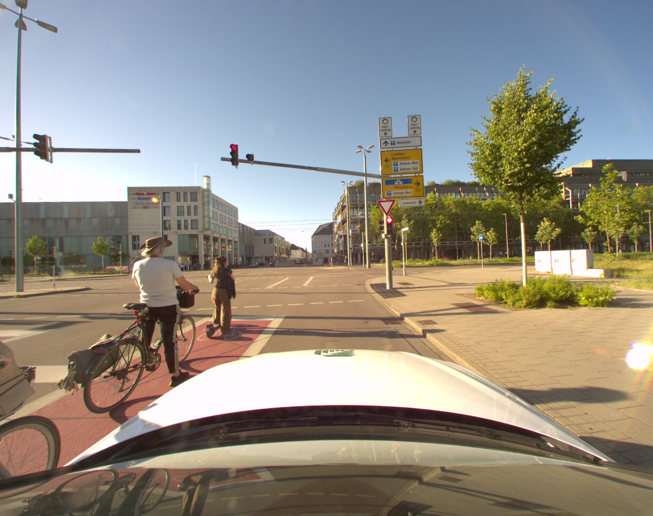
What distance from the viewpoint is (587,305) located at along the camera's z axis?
5.80m

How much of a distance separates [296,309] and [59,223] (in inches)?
3284

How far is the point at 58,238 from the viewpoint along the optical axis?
194 ft

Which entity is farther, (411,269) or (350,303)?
(411,269)

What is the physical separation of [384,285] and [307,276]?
8.48 meters

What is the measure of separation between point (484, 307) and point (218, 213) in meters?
76.6

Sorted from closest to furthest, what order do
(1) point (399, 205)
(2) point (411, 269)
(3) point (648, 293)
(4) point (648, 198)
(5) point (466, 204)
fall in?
(3) point (648, 293), (1) point (399, 205), (2) point (411, 269), (5) point (466, 204), (4) point (648, 198)

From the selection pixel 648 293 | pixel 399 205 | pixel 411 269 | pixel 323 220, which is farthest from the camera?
pixel 323 220

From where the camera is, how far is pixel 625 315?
4.96 meters

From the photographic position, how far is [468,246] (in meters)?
63.2

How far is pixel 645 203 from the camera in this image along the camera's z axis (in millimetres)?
58810

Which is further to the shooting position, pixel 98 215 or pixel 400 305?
pixel 98 215

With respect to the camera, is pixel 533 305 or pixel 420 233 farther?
pixel 420 233

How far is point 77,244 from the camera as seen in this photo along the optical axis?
5940cm

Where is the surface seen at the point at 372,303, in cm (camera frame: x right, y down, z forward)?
(133, 152, 792)

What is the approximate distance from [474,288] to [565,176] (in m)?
3.96

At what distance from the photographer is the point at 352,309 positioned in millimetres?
7097

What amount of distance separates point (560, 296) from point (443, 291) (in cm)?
351

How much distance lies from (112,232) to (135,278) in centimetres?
7704

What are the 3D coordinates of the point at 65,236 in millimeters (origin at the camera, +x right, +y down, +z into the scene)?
(-64335, -4709, 59276)

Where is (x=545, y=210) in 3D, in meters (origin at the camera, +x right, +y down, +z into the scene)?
(51.47, -10.95, 58.71)

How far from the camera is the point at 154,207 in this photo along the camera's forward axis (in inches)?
2395

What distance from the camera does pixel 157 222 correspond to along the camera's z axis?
6079 cm
